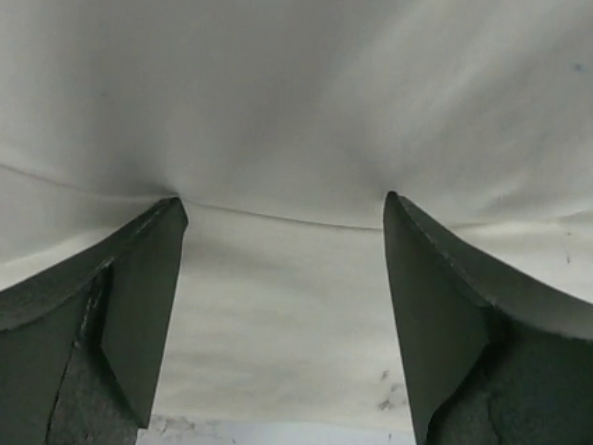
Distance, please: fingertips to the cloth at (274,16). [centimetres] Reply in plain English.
The gap between the jaw tips and the cloth is about 5.3 centimeters.
